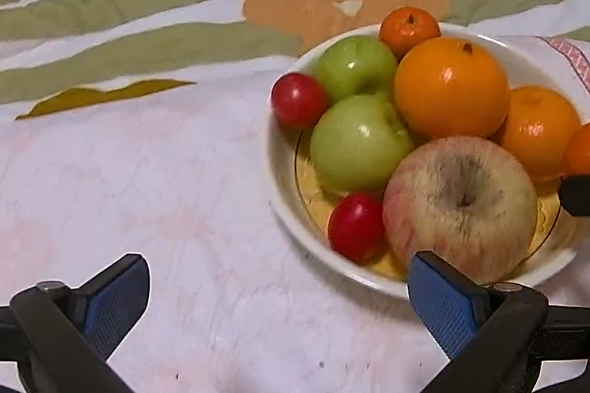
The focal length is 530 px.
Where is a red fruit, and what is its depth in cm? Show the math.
Position in the image: (301, 102)
Edges: (271, 100), (328, 100)
Apparent size = 328 − 271 = 57 px
Actual size ≈ 3.1 cm
Distance from the camera = focal length × actual size / apparent size = 530 × 3.1 / 57 = 28.8 cm
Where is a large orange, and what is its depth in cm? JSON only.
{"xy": [452, 89], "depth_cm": 24.9}
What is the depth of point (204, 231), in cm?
29.3
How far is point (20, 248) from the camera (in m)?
0.29
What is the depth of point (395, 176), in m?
0.24
